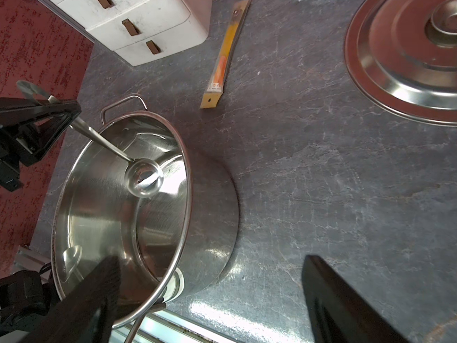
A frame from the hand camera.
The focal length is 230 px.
Self-check: in my camera frame, up or down to aim at the lid at column 444, row 54?
a. up b. down
Answer: a
how far away is the lid at column 444, row 54 from the camera in this shot
a. 6.2 in b. 3.1 in c. 24.3 in d. 12.3 in
Answer: d
The metal ladle at column 143, row 175 closer than 10 in to the fingertips?
a. No b. Yes
Answer: a
Give the horizontal offset in the image from the fingertips to the lid at column 444, row 54.
a. left 12.4 in b. right 12.4 in
Answer: b
